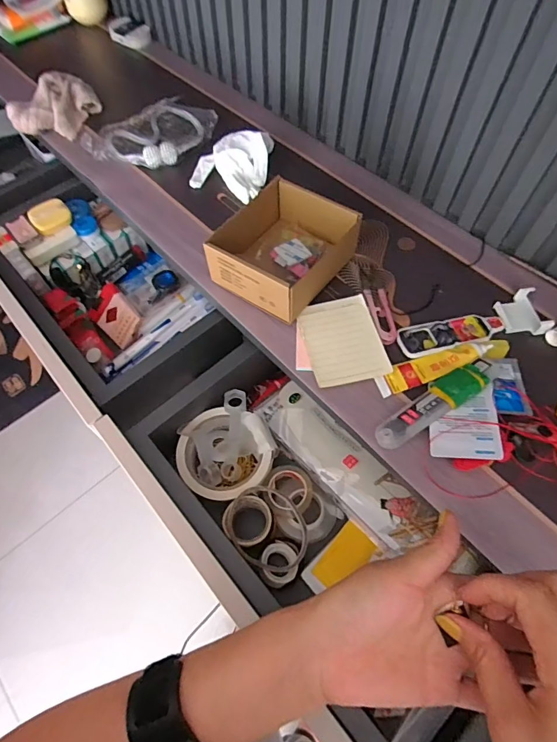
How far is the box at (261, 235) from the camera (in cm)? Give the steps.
Endpoints: (326, 197), (237, 297)
Actual span ≈ 14.5 cm
Apparent span = sqrt((326 - 237)^2 + (297 - 197)^2) = 134 px
Focal length ≈ 420 px
Depth = focal length * actual span / apparent span = 420 * 14.5 / 134 = 45.4 cm
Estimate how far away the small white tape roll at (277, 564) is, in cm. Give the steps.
Endpoints: (279, 540), (279, 588)
Actual span ≈ 5.0 cm
Apparent span = 588 - 540 = 48 px
Depth = focal length * actual span / apparent span = 420 * 5.0 / 48 = 43.8 cm
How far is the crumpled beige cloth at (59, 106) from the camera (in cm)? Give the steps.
Endpoints: (21, 133), (83, 81)
Actual span ≈ 12.3 cm
Apparent span = sqrt((83 - 21)^2 + (133 - 81)^2) = 81 px
Depth = focal length * actual span / apparent span = 420 * 12.3 / 81 = 63.8 cm
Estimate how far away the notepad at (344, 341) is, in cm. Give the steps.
Endpoints: (331, 300), (358, 382)
Actual span ≈ 8.9 cm
Apparent span = sqrt((358 - 331)^2 + (382 - 300)^2) = 86 px
Depth = focal length * actual span / apparent span = 420 * 8.9 / 86 = 43.5 cm
